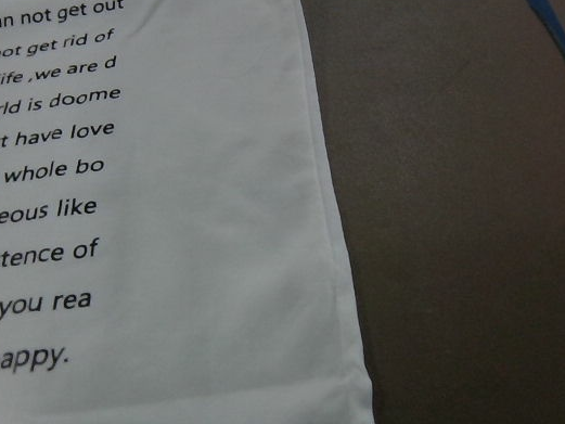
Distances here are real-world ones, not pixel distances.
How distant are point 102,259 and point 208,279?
1.91 inches

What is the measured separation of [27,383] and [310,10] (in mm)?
225

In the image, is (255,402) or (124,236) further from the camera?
(124,236)

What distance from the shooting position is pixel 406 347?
182mm

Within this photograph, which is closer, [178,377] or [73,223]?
[178,377]

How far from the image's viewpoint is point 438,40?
0.825 feet

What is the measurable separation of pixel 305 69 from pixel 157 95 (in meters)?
0.076

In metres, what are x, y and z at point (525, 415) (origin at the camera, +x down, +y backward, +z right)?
(0.067, -0.167, 0.080)

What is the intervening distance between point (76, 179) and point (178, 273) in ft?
0.241

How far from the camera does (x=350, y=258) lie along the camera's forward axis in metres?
0.200

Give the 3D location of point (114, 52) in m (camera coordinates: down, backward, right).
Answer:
(-0.087, -0.272, -0.092)

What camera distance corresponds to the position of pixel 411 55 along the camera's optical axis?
0.249 meters

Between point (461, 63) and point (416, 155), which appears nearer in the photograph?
point (416, 155)

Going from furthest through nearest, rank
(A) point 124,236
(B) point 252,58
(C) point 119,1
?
(C) point 119,1, (B) point 252,58, (A) point 124,236

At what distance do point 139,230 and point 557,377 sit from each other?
16.8 centimetres

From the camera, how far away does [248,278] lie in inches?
7.84

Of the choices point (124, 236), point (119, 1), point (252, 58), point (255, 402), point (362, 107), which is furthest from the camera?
point (119, 1)

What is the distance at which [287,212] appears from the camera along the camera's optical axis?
0.693 feet

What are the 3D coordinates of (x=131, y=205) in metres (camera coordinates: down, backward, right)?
(-0.003, -0.223, -0.068)

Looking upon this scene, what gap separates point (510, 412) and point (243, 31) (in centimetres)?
21.4

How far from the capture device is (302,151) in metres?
0.226

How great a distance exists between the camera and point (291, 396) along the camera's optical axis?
175 millimetres

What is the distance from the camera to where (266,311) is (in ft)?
0.628
